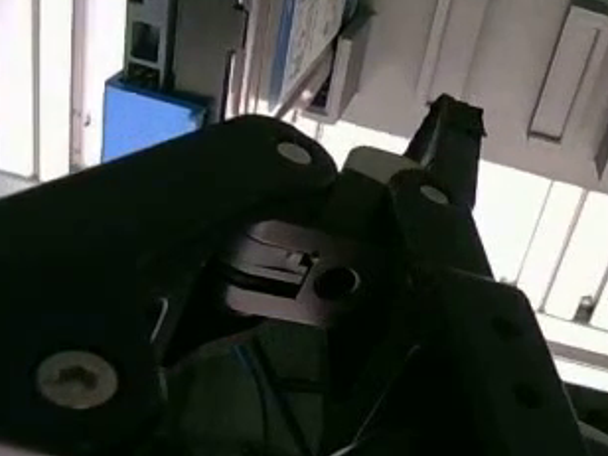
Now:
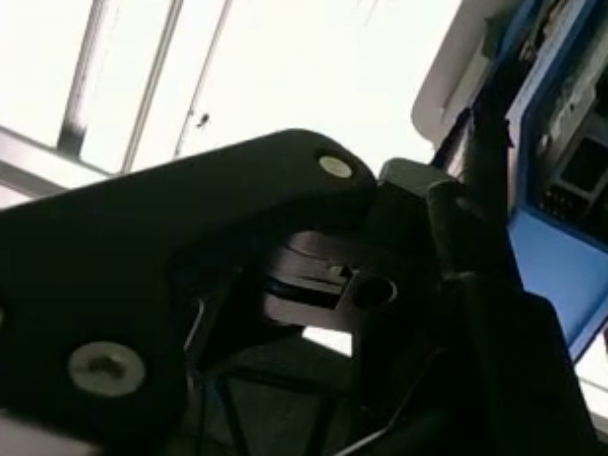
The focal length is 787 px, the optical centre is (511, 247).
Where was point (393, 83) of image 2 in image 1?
hidden
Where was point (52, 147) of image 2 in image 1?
out of view
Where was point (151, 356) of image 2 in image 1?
on the gripper
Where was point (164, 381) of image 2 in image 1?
on the gripper
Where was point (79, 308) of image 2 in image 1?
on the gripper
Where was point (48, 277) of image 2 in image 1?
on the gripper
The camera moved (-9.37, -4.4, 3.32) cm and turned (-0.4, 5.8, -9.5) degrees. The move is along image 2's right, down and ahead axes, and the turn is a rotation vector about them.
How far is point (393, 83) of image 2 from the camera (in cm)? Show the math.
Same point in image 1: hidden, so can't triangulate
Depth by eye ≈ 27.3 cm
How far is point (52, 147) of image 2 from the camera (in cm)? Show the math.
Same point in image 1: out of view, so can't triangulate
Depth by eye ≈ 28.6 cm
